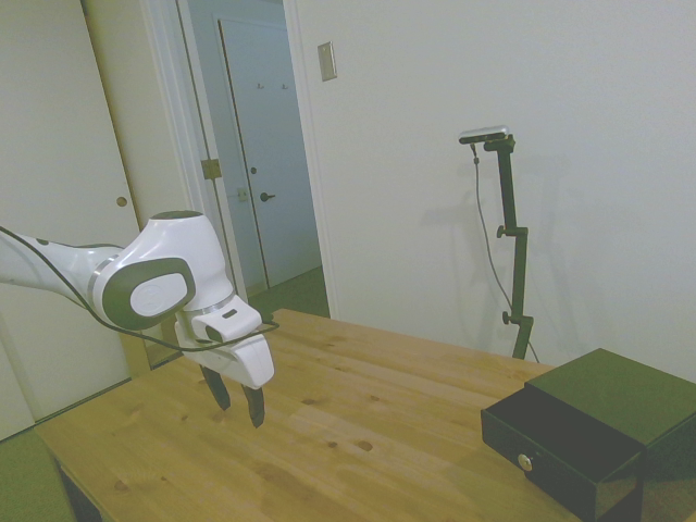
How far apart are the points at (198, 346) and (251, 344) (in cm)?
12.8
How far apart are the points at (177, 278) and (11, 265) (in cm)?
18.6
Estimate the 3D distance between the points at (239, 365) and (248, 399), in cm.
7.3
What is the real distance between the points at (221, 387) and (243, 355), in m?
0.18
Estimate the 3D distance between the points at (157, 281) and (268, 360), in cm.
18.9
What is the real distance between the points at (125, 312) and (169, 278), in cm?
6.1
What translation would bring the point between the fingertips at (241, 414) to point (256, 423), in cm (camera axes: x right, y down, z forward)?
3.2, 0.0, -3.8
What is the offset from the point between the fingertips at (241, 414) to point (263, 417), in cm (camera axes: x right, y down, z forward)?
4.1, -0.6, -2.7
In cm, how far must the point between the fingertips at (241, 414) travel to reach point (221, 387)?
5.7
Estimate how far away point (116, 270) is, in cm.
50.7
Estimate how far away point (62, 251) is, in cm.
55.2
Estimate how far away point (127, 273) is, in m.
0.50
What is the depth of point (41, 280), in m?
0.53
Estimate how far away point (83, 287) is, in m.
0.54
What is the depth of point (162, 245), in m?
0.54
